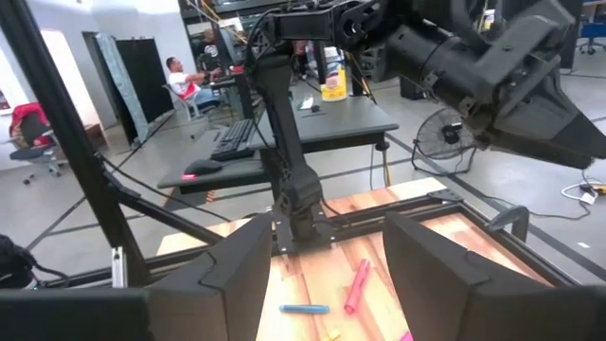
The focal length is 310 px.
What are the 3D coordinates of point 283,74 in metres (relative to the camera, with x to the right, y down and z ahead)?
(-0.030, -0.176, 0.549)

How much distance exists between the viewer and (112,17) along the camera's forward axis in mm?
5070

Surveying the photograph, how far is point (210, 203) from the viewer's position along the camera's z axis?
110.58 inches

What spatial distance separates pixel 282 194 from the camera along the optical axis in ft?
2.102

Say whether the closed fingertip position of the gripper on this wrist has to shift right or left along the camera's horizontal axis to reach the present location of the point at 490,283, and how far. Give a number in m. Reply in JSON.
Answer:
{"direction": "right", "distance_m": 0.027}

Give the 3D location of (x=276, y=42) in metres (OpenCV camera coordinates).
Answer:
(-0.039, -0.209, 0.491)

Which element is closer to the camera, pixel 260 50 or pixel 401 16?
pixel 401 16

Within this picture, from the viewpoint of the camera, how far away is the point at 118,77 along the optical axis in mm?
4894

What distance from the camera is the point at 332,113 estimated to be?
44.79 inches

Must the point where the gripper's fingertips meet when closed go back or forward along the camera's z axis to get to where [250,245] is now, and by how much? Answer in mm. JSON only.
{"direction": "back", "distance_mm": 32}

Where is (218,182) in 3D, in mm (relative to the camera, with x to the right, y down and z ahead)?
(-258, 30, 967)

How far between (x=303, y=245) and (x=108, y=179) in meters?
0.399

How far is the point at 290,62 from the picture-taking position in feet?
1.791

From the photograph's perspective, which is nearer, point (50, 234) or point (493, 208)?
point (493, 208)

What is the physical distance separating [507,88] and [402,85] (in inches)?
213.77

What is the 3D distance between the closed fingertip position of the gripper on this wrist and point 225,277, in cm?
5.4

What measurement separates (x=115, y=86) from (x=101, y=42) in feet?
2.207

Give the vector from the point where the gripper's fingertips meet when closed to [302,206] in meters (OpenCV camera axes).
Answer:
(-0.006, 0.052, 0.530)

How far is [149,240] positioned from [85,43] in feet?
14.174

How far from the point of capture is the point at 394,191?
32.64 inches

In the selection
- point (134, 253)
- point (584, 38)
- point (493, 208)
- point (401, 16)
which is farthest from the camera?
point (584, 38)

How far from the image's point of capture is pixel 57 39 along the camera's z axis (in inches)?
179.85

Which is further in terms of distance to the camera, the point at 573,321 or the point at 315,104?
the point at 315,104

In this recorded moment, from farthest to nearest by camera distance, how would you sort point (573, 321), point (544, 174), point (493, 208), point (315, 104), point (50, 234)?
point (50, 234)
point (544, 174)
point (493, 208)
point (315, 104)
point (573, 321)

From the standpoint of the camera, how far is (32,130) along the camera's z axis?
406.5cm

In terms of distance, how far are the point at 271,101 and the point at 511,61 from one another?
0.396m

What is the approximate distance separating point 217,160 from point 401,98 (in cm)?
468.7
